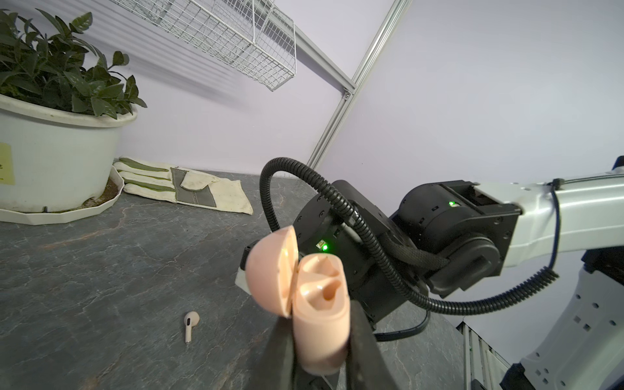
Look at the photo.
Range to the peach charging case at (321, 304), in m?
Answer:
0.075 m
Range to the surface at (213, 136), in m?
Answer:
0.576 m
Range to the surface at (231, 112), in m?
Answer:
0.579 m
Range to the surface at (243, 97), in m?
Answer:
0.579 m
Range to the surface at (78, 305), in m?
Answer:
0.231 m
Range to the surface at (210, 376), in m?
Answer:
0.241 m
